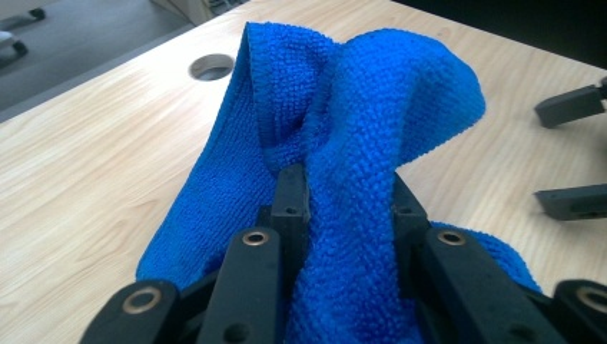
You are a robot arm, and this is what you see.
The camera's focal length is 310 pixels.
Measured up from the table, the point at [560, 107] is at 0.9 inches.
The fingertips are 3.9 inches off the table.
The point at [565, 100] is 1.2 inches above the table.
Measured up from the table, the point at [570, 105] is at 1.1 inches.
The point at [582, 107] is 1.1 inches above the table.
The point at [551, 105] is 0.9 inches above the table.
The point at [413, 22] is 0.0 inches above the table.
